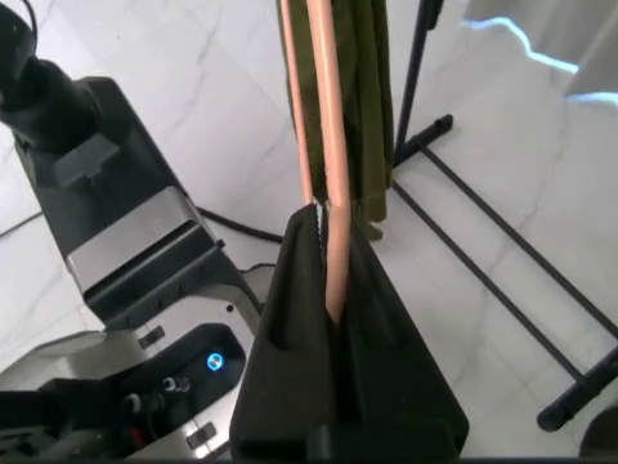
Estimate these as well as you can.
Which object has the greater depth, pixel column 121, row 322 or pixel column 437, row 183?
I'd go with pixel column 437, row 183.
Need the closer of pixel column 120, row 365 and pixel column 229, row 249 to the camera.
Pixel column 120, row 365, it seems.
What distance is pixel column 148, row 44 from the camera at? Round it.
It's roughly 146 centimetres from the lens.
